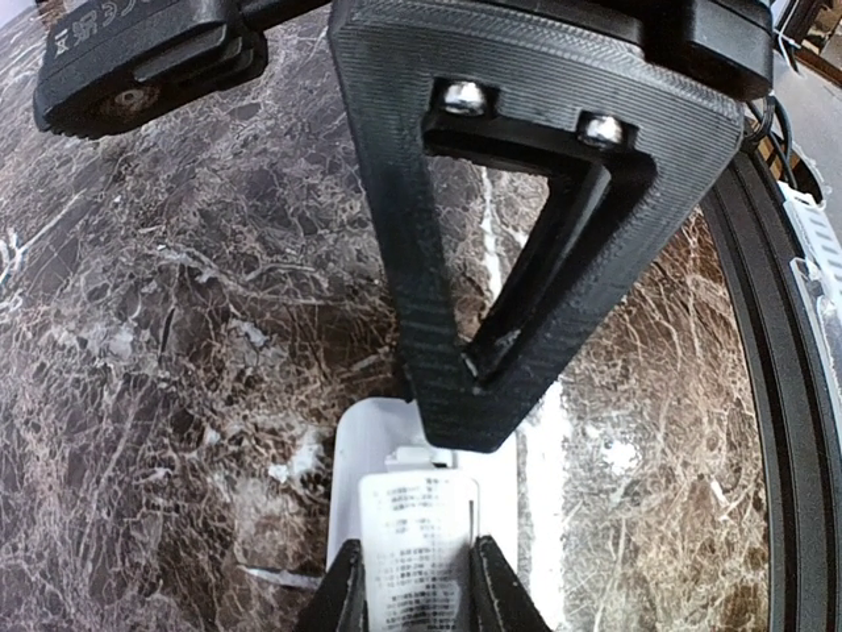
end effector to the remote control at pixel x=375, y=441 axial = 2.8 centimetres
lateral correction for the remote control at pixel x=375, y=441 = left
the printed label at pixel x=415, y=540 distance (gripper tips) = 0.8 centimetres
